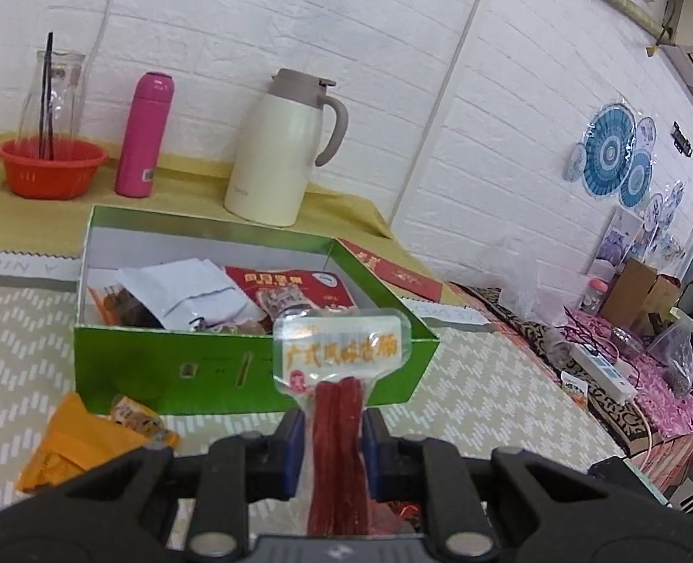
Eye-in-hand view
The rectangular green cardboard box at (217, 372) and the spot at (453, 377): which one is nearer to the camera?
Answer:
the rectangular green cardboard box at (217, 372)
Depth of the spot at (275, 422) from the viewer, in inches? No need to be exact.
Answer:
~12 in
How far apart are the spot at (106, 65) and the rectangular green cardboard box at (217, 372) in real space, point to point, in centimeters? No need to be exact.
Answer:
~61 cm
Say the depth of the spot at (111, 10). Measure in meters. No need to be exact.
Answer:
~0.53 m
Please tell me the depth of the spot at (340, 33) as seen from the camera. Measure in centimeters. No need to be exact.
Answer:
~71 cm
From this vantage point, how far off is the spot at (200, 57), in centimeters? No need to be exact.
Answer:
~64 cm
